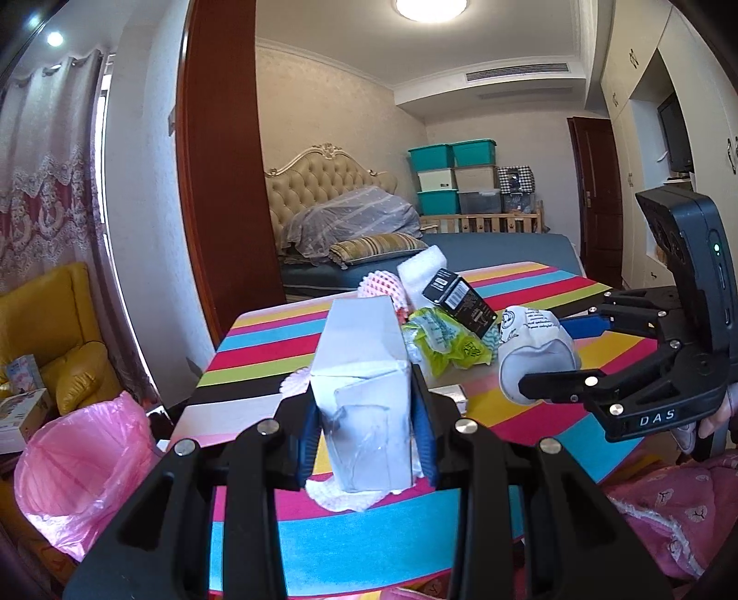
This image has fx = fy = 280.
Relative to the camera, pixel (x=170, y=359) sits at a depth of 1.27 metres.
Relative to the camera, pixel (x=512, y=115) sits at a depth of 2.91 metres.
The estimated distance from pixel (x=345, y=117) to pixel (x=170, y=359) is 2.81 metres.
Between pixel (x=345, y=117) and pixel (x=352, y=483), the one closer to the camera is pixel (x=352, y=483).
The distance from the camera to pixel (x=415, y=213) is 2.46 metres.
